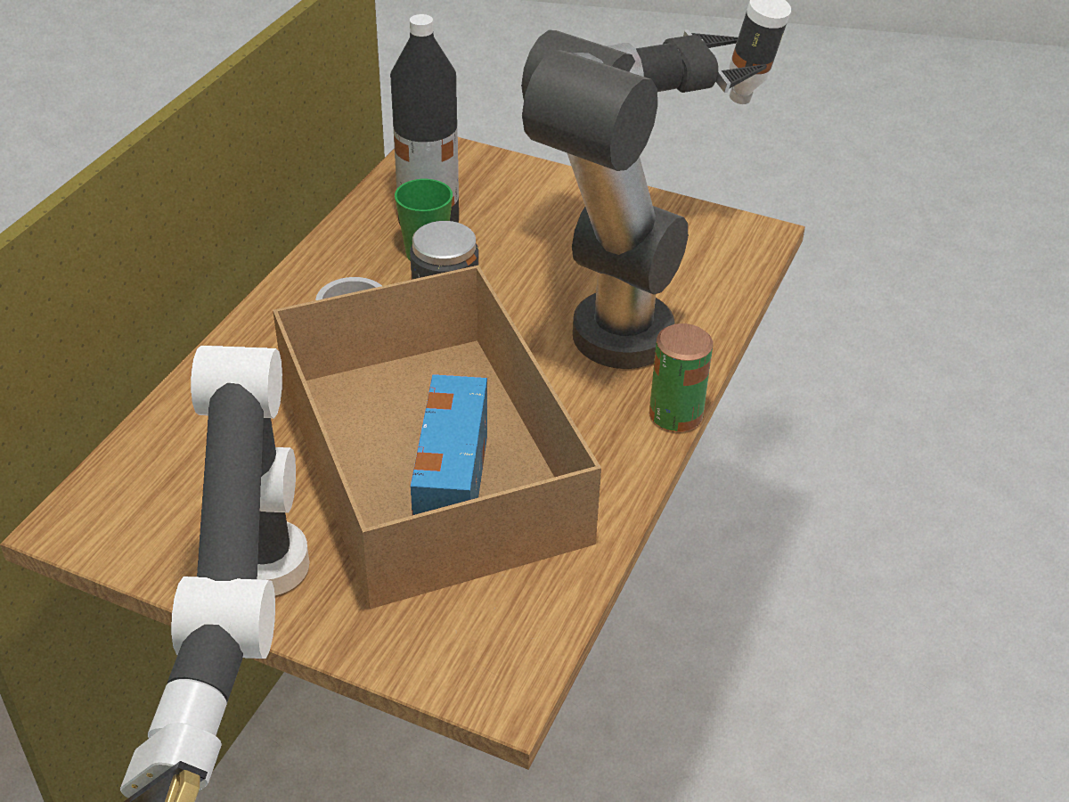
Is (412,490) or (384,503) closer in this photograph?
(412,490)

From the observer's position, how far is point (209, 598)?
111.6 cm

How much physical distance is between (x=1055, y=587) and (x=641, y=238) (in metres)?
1.488

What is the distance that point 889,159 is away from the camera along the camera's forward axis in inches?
150.07

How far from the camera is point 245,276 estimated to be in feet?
6.382

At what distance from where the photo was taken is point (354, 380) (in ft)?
5.585

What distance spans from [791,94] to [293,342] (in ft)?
9.107

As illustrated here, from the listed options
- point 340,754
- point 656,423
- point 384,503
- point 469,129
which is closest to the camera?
point 384,503

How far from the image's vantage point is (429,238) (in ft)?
5.746

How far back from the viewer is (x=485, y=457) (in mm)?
1606

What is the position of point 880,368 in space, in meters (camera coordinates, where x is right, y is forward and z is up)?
(0.800, 3.143, 0.075)

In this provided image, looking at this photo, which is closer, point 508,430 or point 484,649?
point 484,649

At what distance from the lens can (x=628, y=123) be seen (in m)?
1.407

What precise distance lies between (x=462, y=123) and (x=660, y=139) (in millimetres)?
569

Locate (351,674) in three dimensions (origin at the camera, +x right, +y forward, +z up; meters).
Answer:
(-0.185, 1.375, -0.276)

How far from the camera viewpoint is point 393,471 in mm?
1585

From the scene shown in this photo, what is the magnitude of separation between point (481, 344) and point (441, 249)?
0.131 meters
